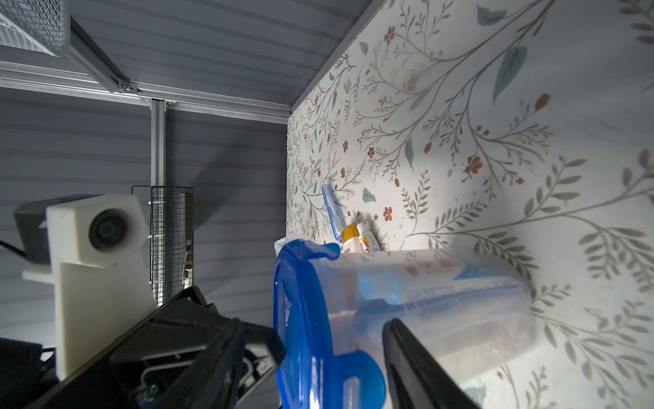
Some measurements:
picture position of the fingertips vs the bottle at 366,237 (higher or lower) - lower
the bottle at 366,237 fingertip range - 202 mm
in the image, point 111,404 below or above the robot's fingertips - below
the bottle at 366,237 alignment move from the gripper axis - 60 mm right, 79 mm down
